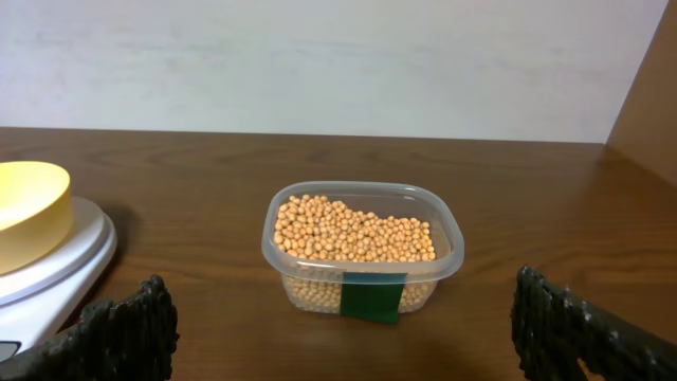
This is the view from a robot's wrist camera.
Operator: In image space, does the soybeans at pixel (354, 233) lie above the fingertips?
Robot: yes
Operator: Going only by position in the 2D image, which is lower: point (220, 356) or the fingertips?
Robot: point (220, 356)
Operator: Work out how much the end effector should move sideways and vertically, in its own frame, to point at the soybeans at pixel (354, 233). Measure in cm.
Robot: 1.6 right; 8.8 down
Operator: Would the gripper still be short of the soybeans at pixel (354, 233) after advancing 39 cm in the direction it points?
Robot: no
